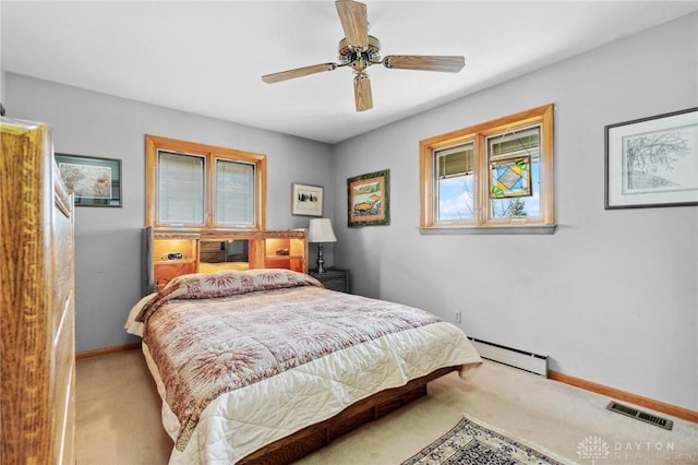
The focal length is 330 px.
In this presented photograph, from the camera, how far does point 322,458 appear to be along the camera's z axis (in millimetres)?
1757

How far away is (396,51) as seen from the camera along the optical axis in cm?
256

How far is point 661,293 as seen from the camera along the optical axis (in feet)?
7.40

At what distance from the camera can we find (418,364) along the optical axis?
2.13m

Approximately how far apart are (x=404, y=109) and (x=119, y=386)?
3.73 metres

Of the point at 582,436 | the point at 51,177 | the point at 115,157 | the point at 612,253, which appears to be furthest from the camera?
the point at 115,157

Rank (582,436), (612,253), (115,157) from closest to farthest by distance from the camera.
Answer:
(582,436), (612,253), (115,157)

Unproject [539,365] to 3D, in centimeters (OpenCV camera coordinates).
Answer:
(159, 111, 277)

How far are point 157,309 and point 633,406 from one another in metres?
3.67

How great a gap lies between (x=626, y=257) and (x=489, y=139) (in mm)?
1588

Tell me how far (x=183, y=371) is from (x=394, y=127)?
3.54 m

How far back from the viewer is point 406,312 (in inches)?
98.0

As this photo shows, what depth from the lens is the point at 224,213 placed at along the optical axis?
4.21m

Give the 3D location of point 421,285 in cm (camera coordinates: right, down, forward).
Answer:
(84, 61, 384)

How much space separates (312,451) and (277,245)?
3007 millimetres

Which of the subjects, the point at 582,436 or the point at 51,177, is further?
the point at 582,436

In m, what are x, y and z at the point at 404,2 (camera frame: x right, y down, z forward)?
(0.34, -1.41, 2.04)

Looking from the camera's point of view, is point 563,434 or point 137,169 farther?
point 137,169

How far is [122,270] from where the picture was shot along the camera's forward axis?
3.41 meters

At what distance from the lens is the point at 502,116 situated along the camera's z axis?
10.2 ft

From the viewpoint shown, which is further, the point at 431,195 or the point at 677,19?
the point at 431,195

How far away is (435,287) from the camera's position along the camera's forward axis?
3686 millimetres

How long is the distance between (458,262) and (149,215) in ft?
10.9
